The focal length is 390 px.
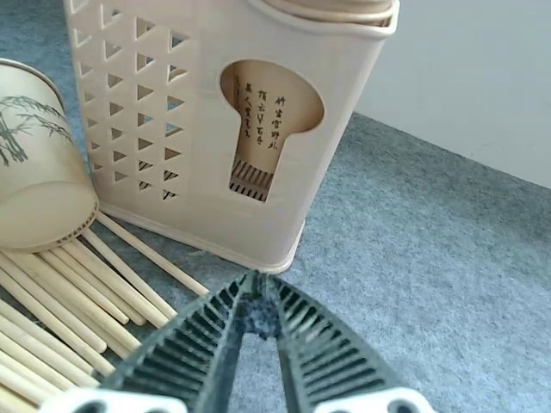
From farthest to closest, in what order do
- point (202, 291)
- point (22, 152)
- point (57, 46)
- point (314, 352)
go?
point (57, 46) > point (202, 291) > point (22, 152) > point (314, 352)

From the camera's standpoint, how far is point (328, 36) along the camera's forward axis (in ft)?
0.490

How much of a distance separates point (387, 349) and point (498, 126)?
29.6 cm

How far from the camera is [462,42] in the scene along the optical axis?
0.377 meters

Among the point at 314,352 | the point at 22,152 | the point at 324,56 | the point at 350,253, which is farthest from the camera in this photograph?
the point at 350,253

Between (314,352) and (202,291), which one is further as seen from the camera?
(202,291)

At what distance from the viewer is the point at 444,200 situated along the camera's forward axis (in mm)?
366

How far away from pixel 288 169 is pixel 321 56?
0.196 ft

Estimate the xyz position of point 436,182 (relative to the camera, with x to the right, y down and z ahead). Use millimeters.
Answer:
(149, -24, 384)

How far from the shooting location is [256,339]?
0.217 metres

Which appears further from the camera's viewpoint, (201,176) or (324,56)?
(201,176)

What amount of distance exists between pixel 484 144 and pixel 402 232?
0.617 ft

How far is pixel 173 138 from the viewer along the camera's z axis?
0.202 m

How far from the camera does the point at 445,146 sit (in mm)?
441

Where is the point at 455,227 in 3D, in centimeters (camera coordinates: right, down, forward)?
(14.7, 1.8, 33.9)

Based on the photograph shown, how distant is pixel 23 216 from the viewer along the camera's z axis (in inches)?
7.47

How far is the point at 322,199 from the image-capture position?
32.0cm

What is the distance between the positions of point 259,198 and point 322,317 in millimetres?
124

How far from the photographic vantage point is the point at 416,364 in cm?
23.1

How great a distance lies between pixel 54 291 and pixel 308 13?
0.182 meters

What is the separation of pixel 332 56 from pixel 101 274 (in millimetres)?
166

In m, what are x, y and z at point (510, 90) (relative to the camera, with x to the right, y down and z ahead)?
(0.223, -0.116, 0.387)
